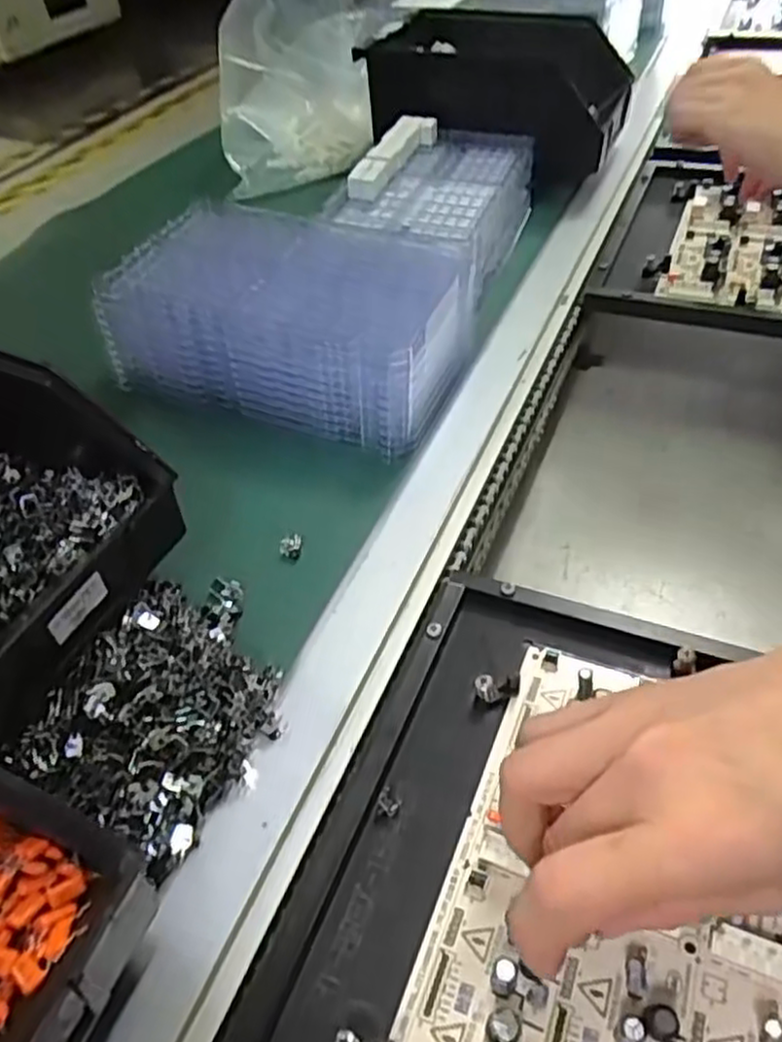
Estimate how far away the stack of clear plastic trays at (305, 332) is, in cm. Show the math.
Opposite edges: (103, 274), (462, 368)
Physical span ~ 24.4 cm
Span in pixels = sqrt((462 - 103)**2 + (368 - 274)**2) = 371 px
Focal length ~ 730 px
Depth = focal length * physical span / span in pixels = 730 * 24.4 / 371 = 48.0 cm
